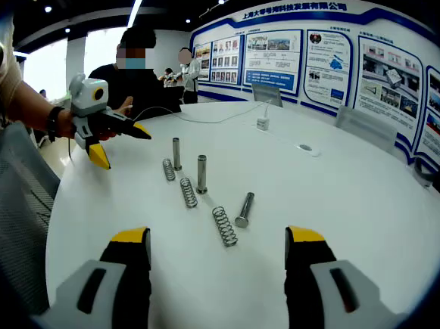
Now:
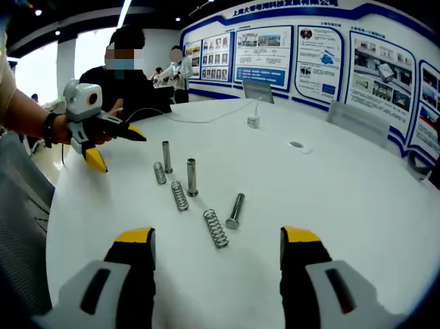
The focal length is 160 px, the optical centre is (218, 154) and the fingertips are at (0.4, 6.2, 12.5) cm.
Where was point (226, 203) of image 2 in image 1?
[236, 202]
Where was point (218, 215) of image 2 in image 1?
[227, 213]
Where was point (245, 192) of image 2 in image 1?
[254, 192]
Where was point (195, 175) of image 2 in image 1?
[205, 172]
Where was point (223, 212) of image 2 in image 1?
[232, 211]
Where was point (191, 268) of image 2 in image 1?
[197, 266]
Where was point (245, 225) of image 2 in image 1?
[254, 224]
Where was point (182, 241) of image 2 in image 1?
[190, 239]
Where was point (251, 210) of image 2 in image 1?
[261, 209]
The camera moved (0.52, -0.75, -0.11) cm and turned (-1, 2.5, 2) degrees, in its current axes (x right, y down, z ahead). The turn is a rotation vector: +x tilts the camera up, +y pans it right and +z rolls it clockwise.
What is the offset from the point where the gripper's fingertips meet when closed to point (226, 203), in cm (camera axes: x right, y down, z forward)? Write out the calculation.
Same point in image 1: (236, 202)
Lens distortion: small
Without the rotation = (236, 202) rotated by (1, -2.5, -2) degrees = (230, 198)
Disparity in y = 198 - 203 = -5 px, too small to triangulate
Estimated depth ≈ 22.2 cm
Right of the camera ≈ 1.3 cm
Down from the camera ≈ 7.1 cm
From the fingertips = (right, down, depth) - fingertips = (1.3, 7.1, 22.2) - (0.4, 6.2, 12.5) = (0.9, 0.9, 9.7) cm
Between the fingers? no
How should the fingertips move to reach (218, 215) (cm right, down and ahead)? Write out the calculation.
Same point in image 1: (227, 213)
Lens distortion: small
Without the rotation = (227, 213) rotated by (1, -2.5, -2) degrees = (222, 210)
Disparity in y = 210 - 215 = -5 px, too small to triangulate
Estimated depth ≈ 20.1 cm
Right of the camera ≈ 0.1 cm
Down from the camera ≈ 8.1 cm
From the fingertips = (right, down, depth) - fingertips = (0.1, 8.1, 20.1) - (0.4, 6.2, 12.5) = (-0.3, 1.9, 7.6) cm
Between the fingers? no
